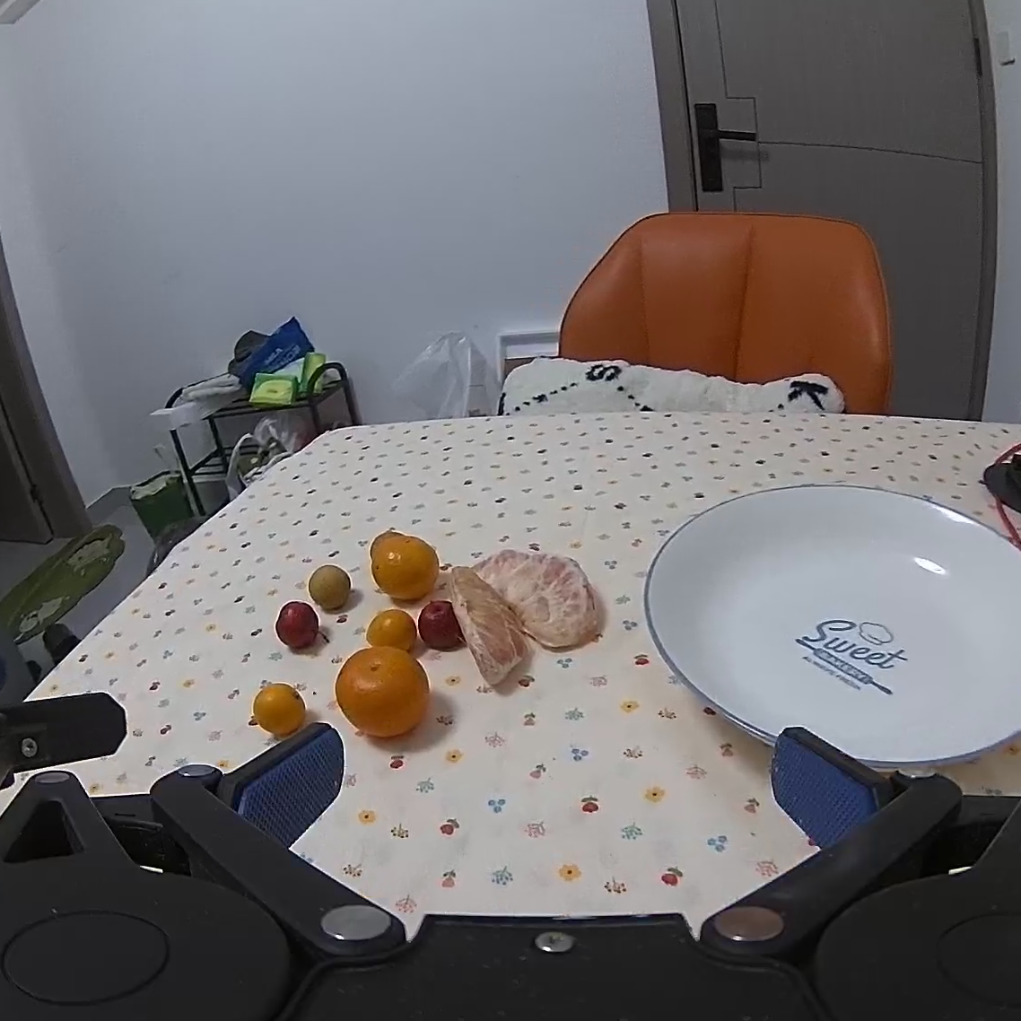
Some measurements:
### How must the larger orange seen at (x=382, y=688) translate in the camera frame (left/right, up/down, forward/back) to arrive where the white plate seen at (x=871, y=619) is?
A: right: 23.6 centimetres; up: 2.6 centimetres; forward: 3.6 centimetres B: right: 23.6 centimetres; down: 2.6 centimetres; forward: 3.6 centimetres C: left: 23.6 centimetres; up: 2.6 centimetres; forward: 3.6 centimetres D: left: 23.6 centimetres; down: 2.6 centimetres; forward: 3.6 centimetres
A

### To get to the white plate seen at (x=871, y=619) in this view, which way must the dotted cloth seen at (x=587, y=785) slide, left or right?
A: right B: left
A

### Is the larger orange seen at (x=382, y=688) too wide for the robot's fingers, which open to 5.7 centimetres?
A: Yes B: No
B

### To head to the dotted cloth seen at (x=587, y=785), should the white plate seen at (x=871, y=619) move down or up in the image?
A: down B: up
A

